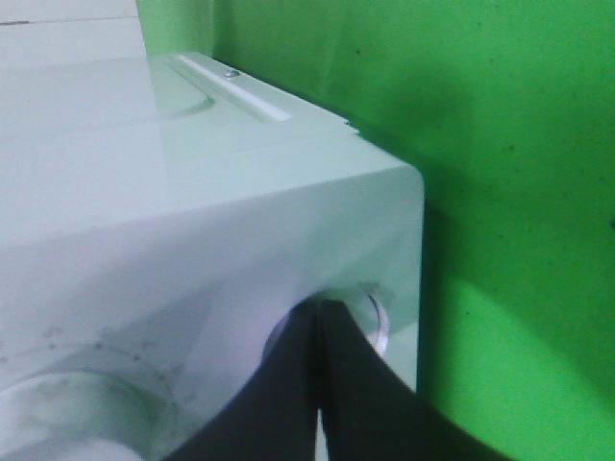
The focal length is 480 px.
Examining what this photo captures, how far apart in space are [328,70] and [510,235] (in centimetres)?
9.7

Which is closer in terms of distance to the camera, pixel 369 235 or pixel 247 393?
pixel 247 393

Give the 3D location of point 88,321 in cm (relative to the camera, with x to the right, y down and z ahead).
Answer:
(-4.3, 2.1, 9.4)

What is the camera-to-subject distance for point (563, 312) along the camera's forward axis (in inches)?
4.00

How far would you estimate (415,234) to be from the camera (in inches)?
4.63

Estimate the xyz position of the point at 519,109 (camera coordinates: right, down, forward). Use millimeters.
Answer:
(46, -22, 104)

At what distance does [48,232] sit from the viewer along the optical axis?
3.44 inches

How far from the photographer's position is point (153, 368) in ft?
0.336

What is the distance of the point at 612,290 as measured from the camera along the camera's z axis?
0.296 ft

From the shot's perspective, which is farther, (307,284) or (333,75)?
(333,75)

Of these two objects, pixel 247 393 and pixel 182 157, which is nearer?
pixel 247 393

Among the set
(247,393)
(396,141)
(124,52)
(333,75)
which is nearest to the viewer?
(247,393)

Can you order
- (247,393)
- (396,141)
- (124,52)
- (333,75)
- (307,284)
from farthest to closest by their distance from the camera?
(124,52) → (333,75) → (396,141) → (307,284) → (247,393)

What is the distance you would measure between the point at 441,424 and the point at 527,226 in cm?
5.4

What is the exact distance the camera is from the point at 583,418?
3.95 inches

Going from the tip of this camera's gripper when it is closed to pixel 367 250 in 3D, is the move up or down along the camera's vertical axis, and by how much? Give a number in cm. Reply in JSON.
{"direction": "up", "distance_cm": 2.2}

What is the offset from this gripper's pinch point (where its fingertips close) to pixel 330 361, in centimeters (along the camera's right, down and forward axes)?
(0.4, -0.4, -3.1)

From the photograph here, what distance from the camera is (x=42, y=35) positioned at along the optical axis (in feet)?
2.187

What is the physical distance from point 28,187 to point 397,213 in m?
0.082

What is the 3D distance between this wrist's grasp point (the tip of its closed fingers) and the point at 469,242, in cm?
4.8

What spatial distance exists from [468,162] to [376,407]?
70 millimetres

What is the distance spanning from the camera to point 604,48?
8.5 cm

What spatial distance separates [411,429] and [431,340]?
3.38 inches

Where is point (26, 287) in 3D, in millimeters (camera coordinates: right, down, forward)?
(-51, 14, 88)

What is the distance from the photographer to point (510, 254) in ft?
0.370

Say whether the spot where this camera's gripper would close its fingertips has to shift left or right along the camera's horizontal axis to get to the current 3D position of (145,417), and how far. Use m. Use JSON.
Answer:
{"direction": "left", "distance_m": 0.034}

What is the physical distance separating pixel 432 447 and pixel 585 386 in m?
0.054
